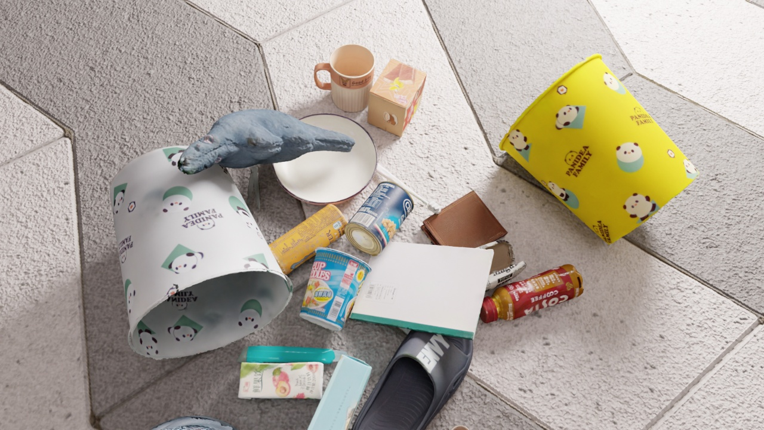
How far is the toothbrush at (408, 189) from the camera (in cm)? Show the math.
Edge pixels: (376, 166), (439, 212)
Actual span across the view ≈ 14.1 cm
Apparent span = √((439 − 376)² + (212 − 166)²) = 78 px
Focal length ≈ 550 px
Depth = focal length × actual span ÷ apparent span = 550 × 14.1 ÷ 78 = 99.4 cm
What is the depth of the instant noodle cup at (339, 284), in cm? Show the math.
Edge pixels: (346, 253), (316, 324)
Actual span across the view ≈ 12.3 cm
Apparent span = √((346 − 316)² + (324 − 253)²) = 77 px
Depth = focal length × actual span ÷ apparent span = 550 × 12.3 ÷ 77 = 87.9 cm
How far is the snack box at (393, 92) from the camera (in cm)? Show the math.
Edge pixels: (408, 65), (380, 128)
Actual span across the view ≈ 13.2 cm
Apparent span = √((408 − 380)² + (128 − 65)²) = 69 px
Depth = focal length × actual span ÷ apparent span = 550 × 13.2 ÷ 69 = 105.2 cm
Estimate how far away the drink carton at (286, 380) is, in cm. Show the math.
Edge pixels: (239, 380), (323, 380)
Actual span across the view ≈ 12.7 cm
Apparent span = 323 − 239 = 84 px
Depth = focal length × actual span ÷ apparent span = 550 × 12.7 ÷ 84 = 83.2 cm
